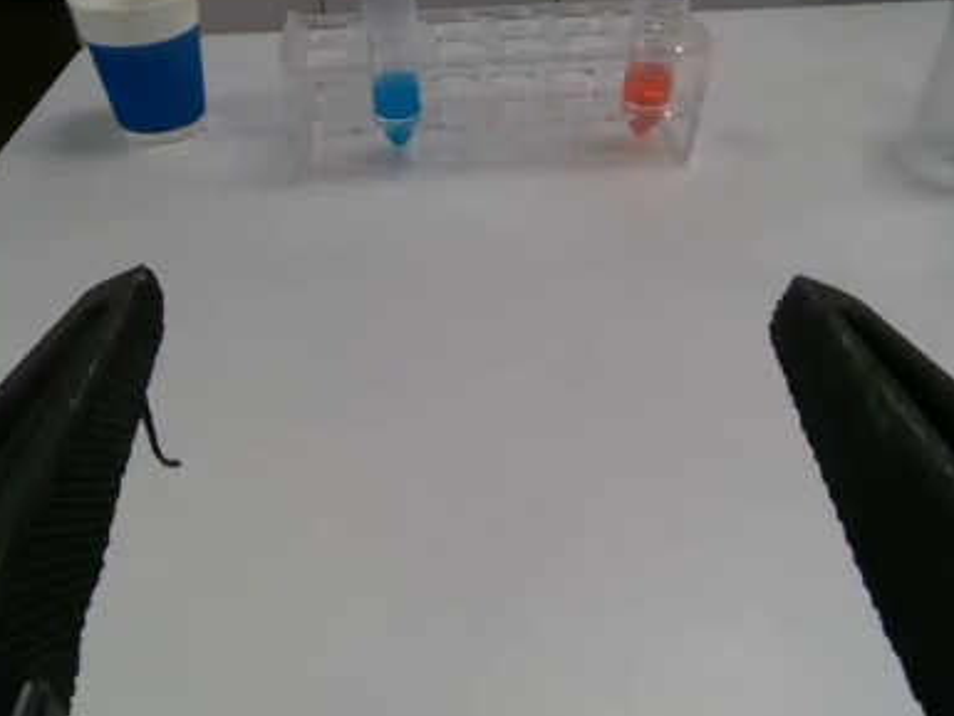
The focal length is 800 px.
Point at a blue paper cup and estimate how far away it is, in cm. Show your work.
Pixel: (135, 6)
Endpoints: (94, 59), (198, 52)
Size in the image = √((198 - 94)² + (59 - 52)²) = 104 px
True size ≈ 6.3 cm
Depth = focal length × true size / size in the image = 800 × 6.3 / 104 = 48.5 cm
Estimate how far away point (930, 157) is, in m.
0.448
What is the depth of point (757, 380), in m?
0.339
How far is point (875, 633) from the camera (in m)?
0.255
